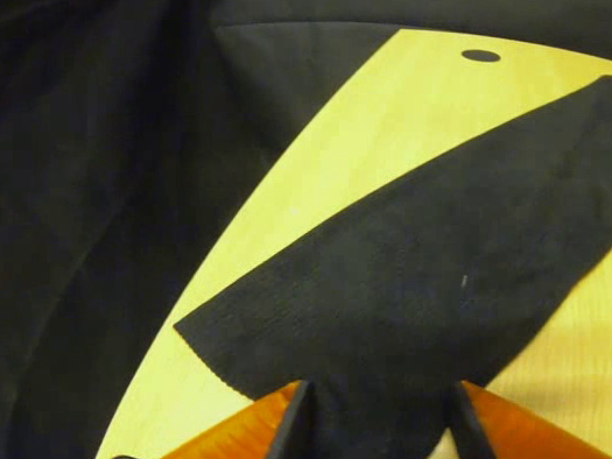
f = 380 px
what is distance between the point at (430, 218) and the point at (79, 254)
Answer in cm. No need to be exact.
~55 centimetres
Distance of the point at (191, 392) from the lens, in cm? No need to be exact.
15 centimetres.
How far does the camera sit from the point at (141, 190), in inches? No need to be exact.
Approximately 25 inches.
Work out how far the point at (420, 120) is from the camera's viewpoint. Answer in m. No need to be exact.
Roughly 0.29 metres from the viewpoint.
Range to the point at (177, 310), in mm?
I'd say 181 millimetres.
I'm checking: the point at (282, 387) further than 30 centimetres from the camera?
no
